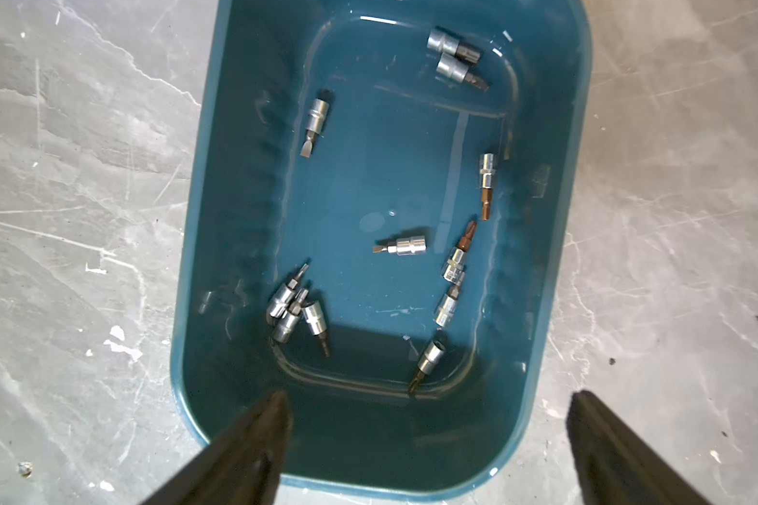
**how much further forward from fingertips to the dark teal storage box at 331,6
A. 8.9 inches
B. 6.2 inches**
B. 6.2 inches

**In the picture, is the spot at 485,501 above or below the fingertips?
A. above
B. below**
B. below

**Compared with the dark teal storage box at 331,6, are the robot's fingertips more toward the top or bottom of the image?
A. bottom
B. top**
A. bottom

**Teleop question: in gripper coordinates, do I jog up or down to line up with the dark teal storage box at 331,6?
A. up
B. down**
A. up

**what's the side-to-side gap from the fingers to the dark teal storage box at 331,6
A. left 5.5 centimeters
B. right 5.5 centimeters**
A. left 5.5 centimeters

